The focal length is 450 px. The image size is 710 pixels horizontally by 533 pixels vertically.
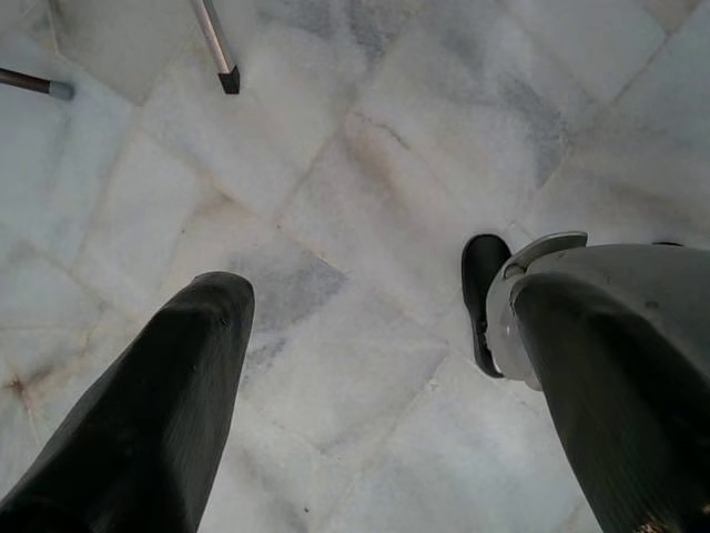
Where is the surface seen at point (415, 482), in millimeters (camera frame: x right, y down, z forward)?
(81, 307, 645)

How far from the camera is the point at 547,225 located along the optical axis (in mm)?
593

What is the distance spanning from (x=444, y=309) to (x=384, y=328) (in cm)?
8.8

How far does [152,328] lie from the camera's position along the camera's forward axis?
0.229 ft

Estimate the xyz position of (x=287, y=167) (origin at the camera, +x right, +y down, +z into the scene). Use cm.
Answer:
(-10.1, -14.4, 64.2)

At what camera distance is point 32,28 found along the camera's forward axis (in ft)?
2.250

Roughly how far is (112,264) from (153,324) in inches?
28.32

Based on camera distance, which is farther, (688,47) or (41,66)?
(41,66)

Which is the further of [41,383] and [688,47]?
[41,383]

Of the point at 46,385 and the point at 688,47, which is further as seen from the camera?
the point at 46,385

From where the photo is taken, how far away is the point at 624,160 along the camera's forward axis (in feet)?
1.881

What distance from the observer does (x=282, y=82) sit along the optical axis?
63.3 cm

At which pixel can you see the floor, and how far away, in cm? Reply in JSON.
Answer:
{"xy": [366, 167], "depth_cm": 62.5}

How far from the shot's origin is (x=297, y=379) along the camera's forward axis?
0.662m

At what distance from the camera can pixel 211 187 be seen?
26.05 inches

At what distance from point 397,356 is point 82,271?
511 mm

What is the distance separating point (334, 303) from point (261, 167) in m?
0.223

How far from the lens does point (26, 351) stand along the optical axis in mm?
736
